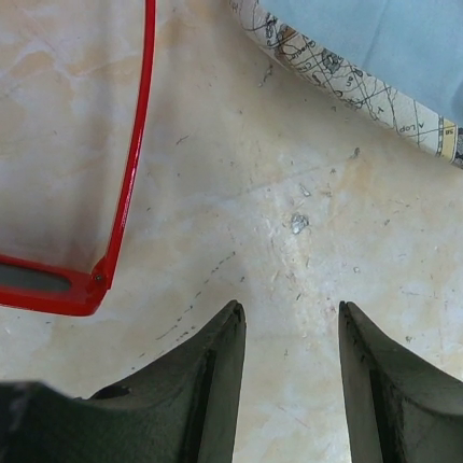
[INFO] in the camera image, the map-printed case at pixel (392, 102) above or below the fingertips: above
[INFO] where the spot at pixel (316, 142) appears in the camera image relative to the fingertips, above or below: above
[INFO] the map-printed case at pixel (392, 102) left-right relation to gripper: right
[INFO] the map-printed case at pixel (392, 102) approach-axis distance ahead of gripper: 5.8cm
